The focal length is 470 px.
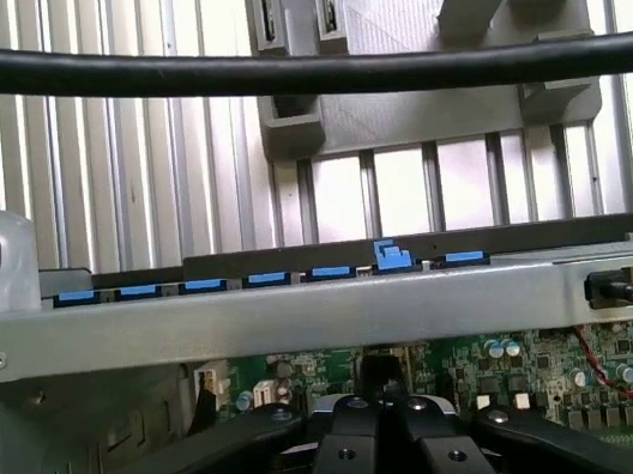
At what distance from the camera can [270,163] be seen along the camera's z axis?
30.2cm

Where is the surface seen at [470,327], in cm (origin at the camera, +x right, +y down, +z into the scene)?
(3.9, 2.3, 11.8)

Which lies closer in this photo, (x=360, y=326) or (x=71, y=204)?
(x=360, y=326)

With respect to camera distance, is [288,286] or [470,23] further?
[470,23]

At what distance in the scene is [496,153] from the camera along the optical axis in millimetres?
289

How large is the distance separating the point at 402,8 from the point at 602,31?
127 mm

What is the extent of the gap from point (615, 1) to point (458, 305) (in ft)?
0.917

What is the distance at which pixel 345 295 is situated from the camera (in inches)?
4.79

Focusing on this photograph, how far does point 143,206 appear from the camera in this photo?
0.308m

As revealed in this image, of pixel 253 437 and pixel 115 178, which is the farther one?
pixel 115 178

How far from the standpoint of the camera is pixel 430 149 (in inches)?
11.55

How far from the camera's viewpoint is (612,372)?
0.255 meters

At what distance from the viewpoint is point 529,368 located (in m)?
0.260

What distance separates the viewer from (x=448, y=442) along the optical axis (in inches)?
3.61

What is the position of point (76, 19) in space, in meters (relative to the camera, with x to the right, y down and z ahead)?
(-0.158, -0.143, 0.318)

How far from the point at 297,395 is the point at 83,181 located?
194mm

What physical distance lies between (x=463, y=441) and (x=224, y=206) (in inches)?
9.29

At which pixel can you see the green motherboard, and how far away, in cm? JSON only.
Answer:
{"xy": [532, 374], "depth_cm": 26.0}
